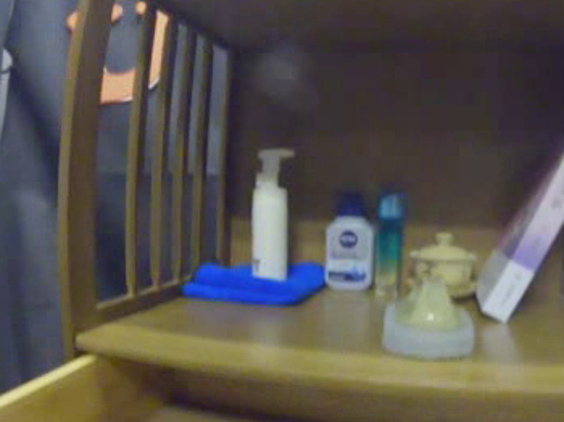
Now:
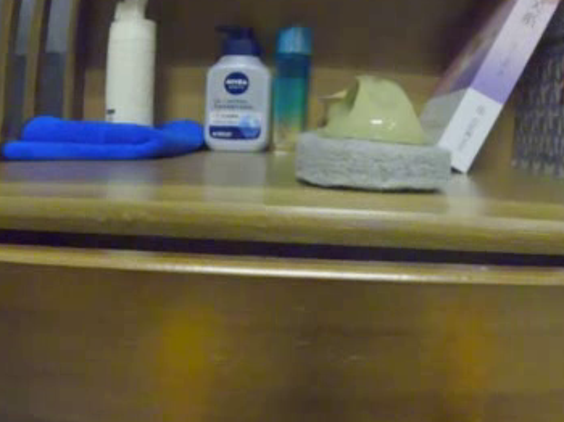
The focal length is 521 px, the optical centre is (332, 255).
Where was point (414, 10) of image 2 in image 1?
[483, 171]
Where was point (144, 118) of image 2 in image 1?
[280, 269]
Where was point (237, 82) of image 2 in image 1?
[349, 239]
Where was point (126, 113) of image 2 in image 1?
[267, 264]
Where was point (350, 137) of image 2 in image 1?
[413, 327]
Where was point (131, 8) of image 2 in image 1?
[268, 179]
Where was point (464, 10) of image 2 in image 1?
[521, 173]
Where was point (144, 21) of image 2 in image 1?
[278, 190]
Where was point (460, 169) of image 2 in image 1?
[501, 320]
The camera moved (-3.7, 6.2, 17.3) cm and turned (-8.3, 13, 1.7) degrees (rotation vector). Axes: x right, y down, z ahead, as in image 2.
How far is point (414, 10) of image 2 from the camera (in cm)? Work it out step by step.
In image 1: (483, 171)
Lens distortion: too large to triangulate
Estimated depth ≈ 45.4 cm
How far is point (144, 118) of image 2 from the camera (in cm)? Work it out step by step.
In image 1: (280, 269)
Lens distortion: too large to triangulate
Estimated depth ≈ 41.4 cm
